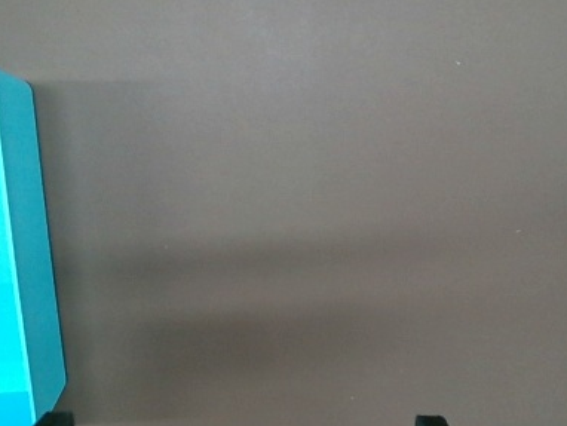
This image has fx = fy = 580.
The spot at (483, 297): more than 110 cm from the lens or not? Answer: No
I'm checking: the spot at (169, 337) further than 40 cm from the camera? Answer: Yes
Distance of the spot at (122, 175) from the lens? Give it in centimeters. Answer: ~53.0 cm
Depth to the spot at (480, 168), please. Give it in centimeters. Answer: ~54.4 cm
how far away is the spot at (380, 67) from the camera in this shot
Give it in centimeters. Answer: ~52.5 cm
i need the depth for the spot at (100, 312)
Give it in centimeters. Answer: ~55.1 cm
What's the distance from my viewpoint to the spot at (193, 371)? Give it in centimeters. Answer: ~56.5 cm
